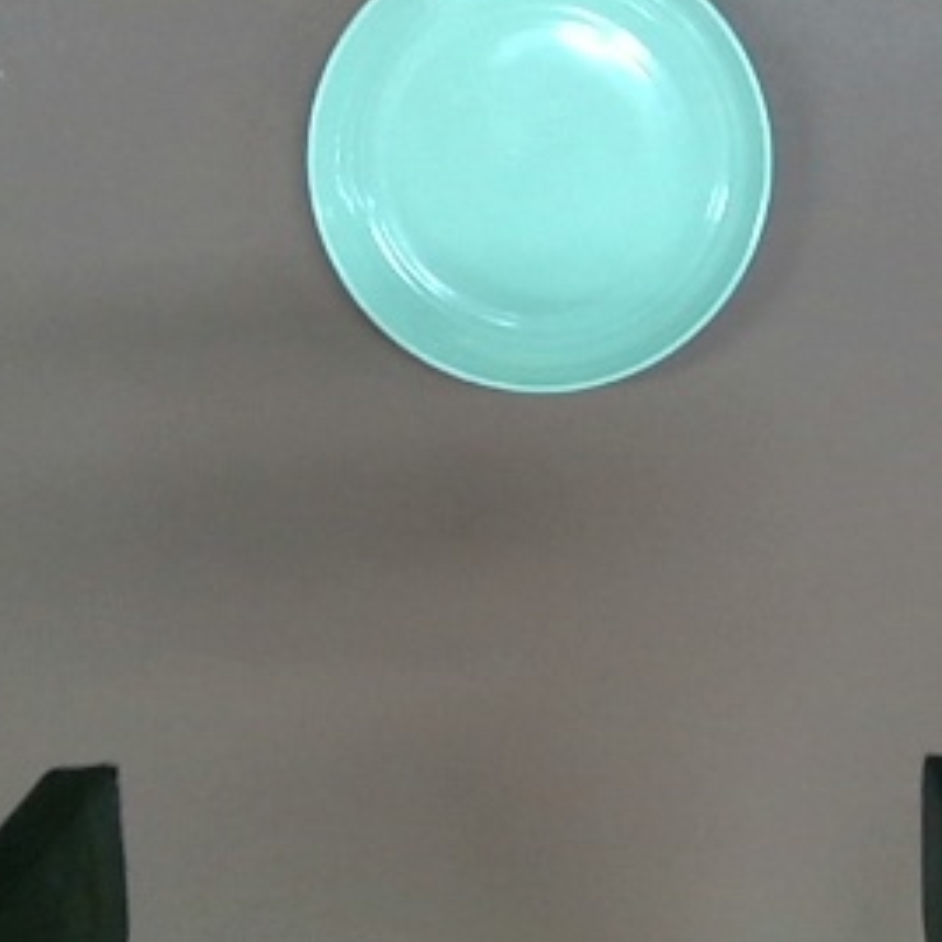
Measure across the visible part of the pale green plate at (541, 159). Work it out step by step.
Physical size ≈ 19.9 cm
Opposite edges: (306, 161), (772, 161)
Apparent size = 772 - 306 = 466 px
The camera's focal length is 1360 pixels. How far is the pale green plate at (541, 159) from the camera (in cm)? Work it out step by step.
Distance from the camera = focal length × physical size / apparent size = 1360 × 19.9 / 466 = 58.1 cm
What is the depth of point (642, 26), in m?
0.585
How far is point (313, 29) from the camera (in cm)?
59.7
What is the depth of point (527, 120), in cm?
59.6
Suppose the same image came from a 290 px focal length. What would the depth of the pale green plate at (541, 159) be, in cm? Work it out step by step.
Distance from the camera = focal length × physical size / apparent size = 290 × 19.9 / 466 = 12.4 cm
